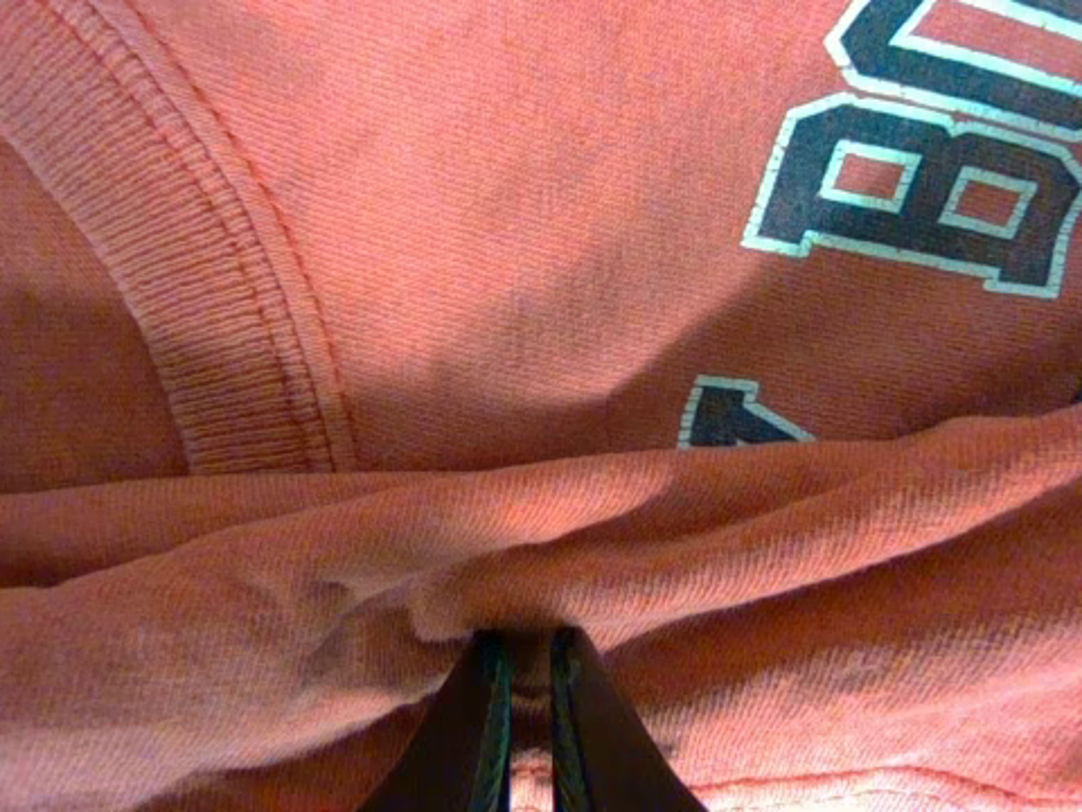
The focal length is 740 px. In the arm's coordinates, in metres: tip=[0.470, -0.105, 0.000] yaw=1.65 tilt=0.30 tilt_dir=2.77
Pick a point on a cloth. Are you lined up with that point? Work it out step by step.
Cloth: at (377, 260)
Spot straight below the gripper: (524, 664)
Gap right in the image ~ -0.018 m
Gap up in the image ~ 0.052 m
Image right, in the arm's axes = (cos(yaw), sin(yaw)) = (cos(1.65), sin(1.65)) = (-0.079, 0.997)
Image up, in the arm's axes = (-sin(yaw), cos(yaw)) = (-0.997, -0.079)
Move = gap right * image right + gap up * image up = -0.018 * (-0.079, 0.997) + 0.052 * (-0.997, -0.079) = (-0.050, -0.022) m
Goal = tip + move = (0.470, -0.105) + (-0.050, -0.022) = (0.420, -0.127) m
Length of the move = sqrt((-0.050)**2 + (-0.022)**2) = 0.055 m
Lined up (within 0.02 m)? 0.055 >= 0.02, so no
